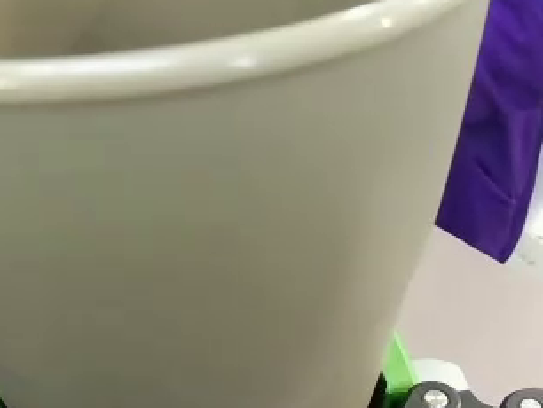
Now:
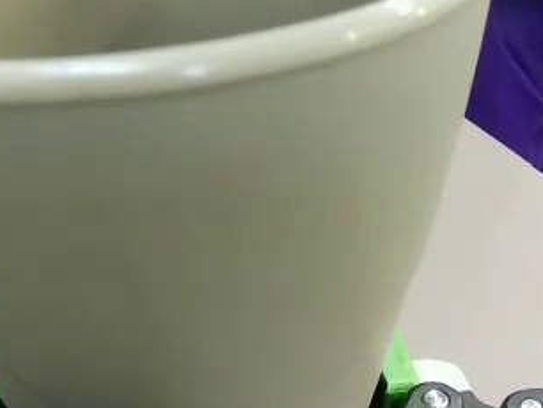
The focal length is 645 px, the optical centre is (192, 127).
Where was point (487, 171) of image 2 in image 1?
[507, 303]
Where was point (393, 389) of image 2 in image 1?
on the gripper
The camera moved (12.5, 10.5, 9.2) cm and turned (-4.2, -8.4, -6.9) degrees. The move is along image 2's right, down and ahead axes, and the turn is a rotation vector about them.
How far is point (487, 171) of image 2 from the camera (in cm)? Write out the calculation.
Same point in image 1: (507, 303)
Lens distortion: too large to triangulate
Depth ≈ 29.4 cm
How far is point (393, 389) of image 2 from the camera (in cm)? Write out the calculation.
Same point in image 1: it moves with the camera, so can't triangulate
Depth ≈ 10.1 cm
